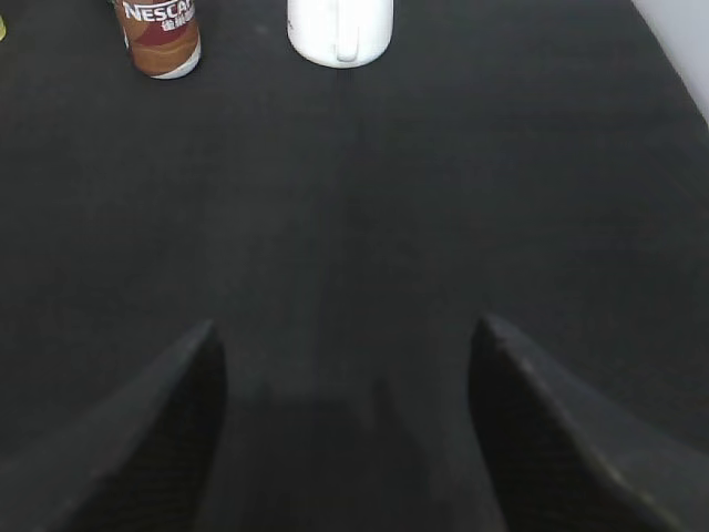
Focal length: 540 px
For the spot at 24,440 and the spot at 22,166, whose distance to the camera is larger? Tell me briefly. -> The farther one is the spot at 22,166.
Tell me which of the spot at 332,264 and the spot at 24,108 sits nearer to the lens. Tell me briefly. -> The spot at 332,264 is nearer the lens.
How much distance separates the camera from the spot at 648,227 (metres)? Tell me briefly. -> 0.317 m from the camera.
